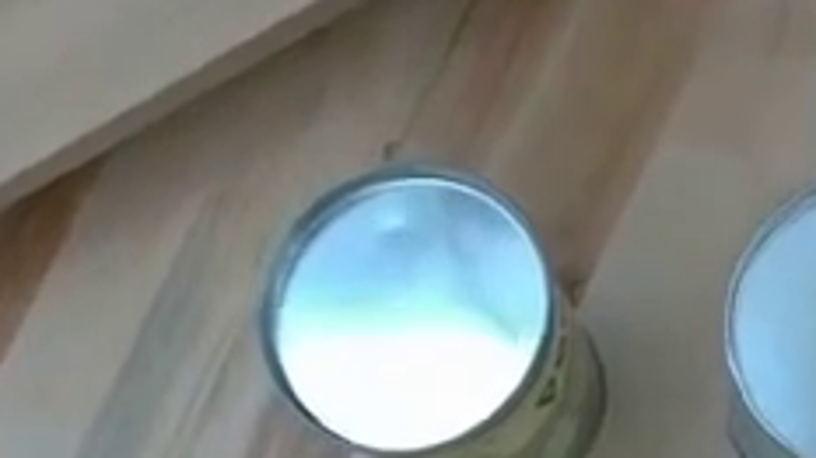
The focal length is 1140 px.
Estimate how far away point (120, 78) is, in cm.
35.1
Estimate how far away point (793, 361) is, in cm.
23.5
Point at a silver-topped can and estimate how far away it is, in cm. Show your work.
Position in the image: (432, 361)
Edge pixels: (304, 411), (551, 280)
Size in the image = √((551 − 304)² + (411 − 280)²) = 280 px
Actual size ≈ 6.3 cm
Depth = focal length × actual size / size in the image = 1140 × 6.3 / 280 = 25.6 cm
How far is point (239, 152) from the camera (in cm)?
38.7
